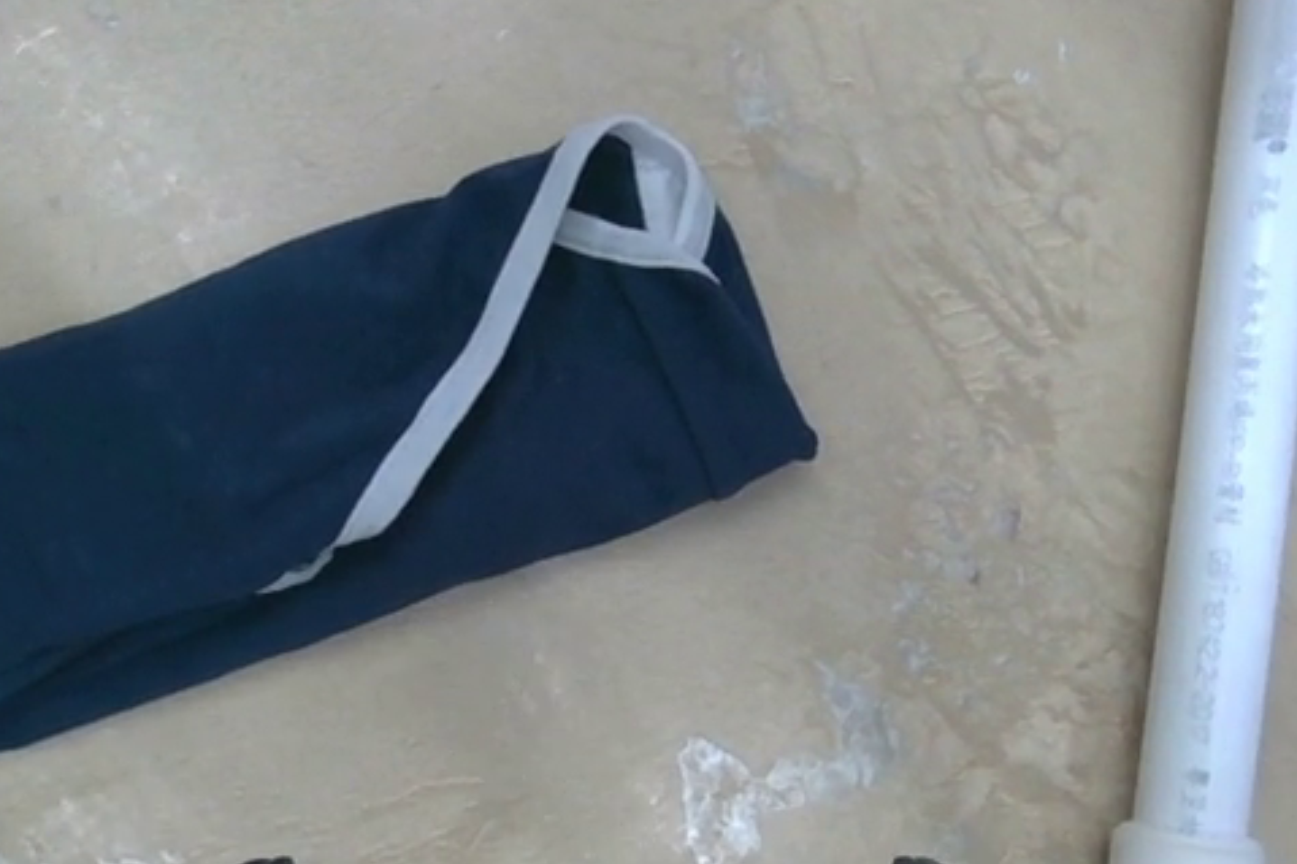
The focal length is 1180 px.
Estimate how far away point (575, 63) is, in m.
0.28
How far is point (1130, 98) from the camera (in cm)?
30.2
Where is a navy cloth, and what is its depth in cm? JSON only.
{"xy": [112, 469], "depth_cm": 24.2}
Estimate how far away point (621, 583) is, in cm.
28.3
